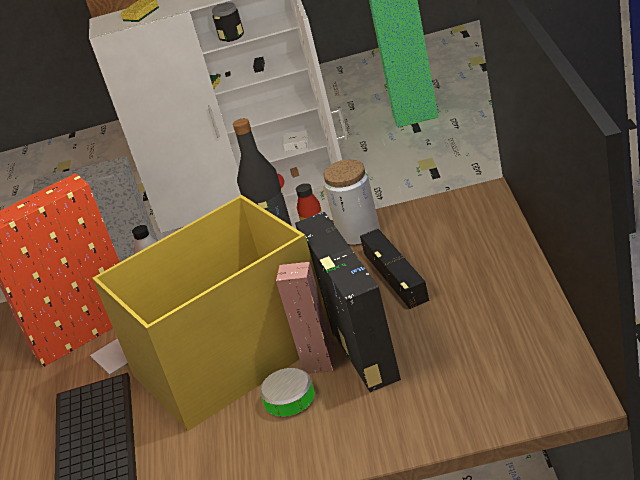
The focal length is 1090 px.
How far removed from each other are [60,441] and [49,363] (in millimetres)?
244

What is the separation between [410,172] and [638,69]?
1023 mm

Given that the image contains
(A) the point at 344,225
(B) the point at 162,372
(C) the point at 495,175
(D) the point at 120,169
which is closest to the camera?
(B) the point at 162,372

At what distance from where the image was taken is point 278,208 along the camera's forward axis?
2028 mm

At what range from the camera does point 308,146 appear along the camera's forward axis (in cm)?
371.8

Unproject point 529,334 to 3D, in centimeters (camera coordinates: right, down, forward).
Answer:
(34.2, 15.4, 177.5)

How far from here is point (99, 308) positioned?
6.604ft

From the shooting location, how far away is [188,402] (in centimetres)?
174.4

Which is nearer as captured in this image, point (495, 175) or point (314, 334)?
point (314, 334)

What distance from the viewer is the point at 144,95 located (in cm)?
347.9

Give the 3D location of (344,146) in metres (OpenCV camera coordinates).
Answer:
(0.090, -0.342, 3.977)

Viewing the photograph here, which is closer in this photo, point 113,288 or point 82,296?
point 113,288

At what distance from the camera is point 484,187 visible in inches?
85.07

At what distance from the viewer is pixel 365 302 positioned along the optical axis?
1.653m

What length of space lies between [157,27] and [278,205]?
1527 millimetres

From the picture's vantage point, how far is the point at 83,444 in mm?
1769

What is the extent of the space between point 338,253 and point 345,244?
2.5 cm
